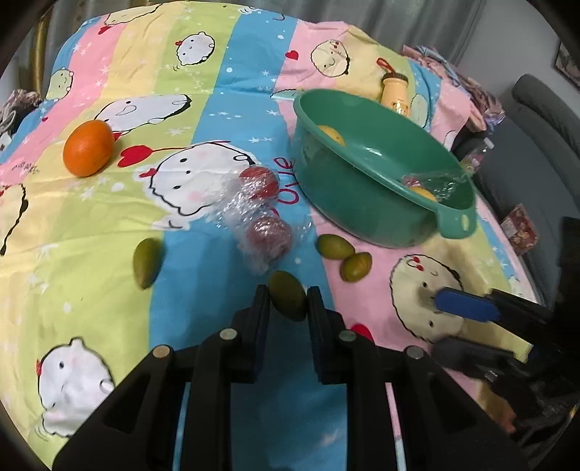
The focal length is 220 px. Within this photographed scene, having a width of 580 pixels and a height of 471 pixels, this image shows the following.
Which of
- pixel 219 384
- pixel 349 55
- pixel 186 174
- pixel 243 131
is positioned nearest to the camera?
pixel 219 384

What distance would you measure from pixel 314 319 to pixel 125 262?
12.7 cm

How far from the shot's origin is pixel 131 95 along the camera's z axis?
274mm

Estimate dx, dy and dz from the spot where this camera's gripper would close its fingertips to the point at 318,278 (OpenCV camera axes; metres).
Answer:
(0.020, -0.005, 0.026)

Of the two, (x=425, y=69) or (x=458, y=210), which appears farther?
(x=425, y=69)

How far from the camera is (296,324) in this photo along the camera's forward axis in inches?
5.13

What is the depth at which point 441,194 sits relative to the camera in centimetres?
20.5

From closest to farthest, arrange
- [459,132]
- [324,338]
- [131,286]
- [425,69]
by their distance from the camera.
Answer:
[324,338]
[131,286]
[425,69]
[459,132]

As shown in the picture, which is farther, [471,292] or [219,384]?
[471,292]

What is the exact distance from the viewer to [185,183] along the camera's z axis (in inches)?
6.96

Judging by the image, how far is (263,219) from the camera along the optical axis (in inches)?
5.87

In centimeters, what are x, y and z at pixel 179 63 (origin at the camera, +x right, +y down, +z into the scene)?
(-21.7, -33.6, 29.1)

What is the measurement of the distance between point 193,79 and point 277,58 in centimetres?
17.1

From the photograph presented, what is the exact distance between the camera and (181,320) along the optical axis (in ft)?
0.367

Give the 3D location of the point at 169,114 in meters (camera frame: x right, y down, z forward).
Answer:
(-0.171, -0.172, 0.244)

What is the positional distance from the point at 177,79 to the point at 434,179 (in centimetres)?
46.8

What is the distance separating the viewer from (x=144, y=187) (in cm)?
16.2

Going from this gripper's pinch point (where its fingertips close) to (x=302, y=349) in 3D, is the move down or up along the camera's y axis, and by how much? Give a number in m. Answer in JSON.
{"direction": "down", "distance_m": 0.032}

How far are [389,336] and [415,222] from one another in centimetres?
8.4

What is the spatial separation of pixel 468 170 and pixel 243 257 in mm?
763

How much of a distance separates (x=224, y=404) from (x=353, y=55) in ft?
1.897

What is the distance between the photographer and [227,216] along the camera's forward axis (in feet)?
0.494

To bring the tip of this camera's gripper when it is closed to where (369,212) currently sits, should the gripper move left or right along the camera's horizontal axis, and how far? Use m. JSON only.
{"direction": "right", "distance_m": 0.057}

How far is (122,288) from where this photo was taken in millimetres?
109

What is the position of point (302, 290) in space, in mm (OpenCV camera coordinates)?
(6, 29, 117)

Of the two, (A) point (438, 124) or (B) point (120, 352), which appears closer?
(B) point (120, 352)

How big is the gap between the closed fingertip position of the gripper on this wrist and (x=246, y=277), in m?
0.032
